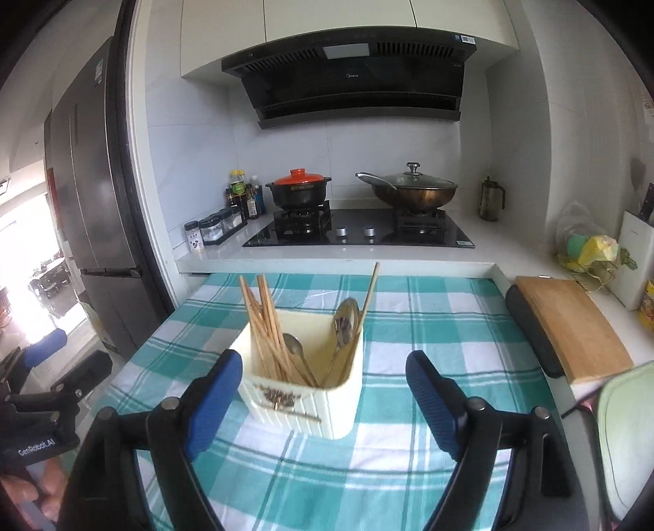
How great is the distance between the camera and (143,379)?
0.399 metres

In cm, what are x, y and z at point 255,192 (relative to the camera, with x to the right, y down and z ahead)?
(-32.4, -43.7, 112.9)

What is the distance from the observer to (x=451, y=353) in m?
0.410

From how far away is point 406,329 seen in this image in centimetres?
48.5

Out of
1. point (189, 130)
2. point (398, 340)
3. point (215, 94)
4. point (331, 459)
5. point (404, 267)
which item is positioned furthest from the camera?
point (215, 94)

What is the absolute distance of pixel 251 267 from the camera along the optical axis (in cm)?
74.0

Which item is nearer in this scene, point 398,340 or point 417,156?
point 398,340

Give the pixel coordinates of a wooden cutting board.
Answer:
(572, 327)

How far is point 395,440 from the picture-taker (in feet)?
0.941

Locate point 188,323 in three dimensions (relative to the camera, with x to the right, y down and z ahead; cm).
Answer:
(-34.0, 10.3, 56.8)

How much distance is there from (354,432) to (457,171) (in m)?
1.127

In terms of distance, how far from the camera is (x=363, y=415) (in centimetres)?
33.1

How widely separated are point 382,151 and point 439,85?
1.373 feet

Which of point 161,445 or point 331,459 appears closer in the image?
point 161,445

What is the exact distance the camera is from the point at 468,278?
608 mm

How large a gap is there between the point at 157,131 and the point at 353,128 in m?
0.814

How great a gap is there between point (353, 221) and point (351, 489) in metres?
0.867

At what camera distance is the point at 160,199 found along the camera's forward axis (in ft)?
2.281
